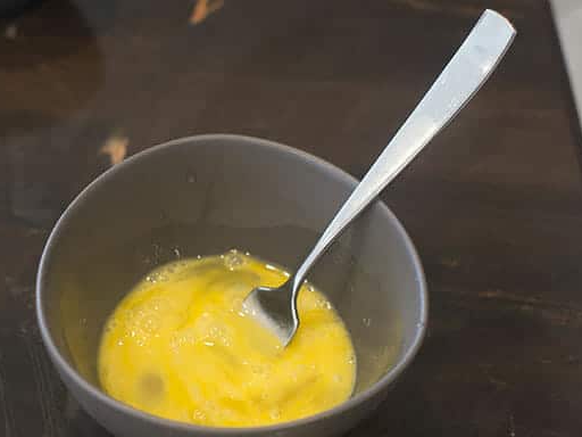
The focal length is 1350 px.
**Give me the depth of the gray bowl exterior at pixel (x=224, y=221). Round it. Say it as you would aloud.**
Fifty-four centimetres.

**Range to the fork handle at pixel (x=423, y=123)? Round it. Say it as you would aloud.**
Fifty centimetres.

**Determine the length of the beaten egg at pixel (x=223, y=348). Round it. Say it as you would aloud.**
Ten centimetres.

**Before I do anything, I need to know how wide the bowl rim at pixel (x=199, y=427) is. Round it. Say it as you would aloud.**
Thirteen centimetres.

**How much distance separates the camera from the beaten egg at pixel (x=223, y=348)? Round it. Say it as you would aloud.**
Fifty-one centimetres.

